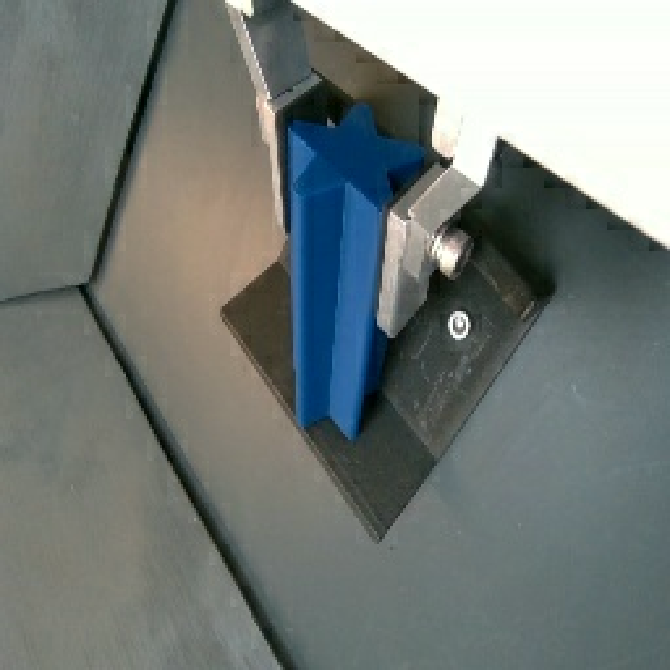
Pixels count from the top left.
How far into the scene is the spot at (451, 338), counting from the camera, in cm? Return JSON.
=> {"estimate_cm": 18.4}
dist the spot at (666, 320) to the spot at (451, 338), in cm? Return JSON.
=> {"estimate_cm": 7.7}
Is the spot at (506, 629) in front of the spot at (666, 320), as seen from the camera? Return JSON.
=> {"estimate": false}
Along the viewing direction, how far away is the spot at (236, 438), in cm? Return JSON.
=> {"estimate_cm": 27.1}
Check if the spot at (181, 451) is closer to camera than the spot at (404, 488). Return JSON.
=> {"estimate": false}
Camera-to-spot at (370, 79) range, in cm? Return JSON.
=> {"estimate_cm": 20.4}
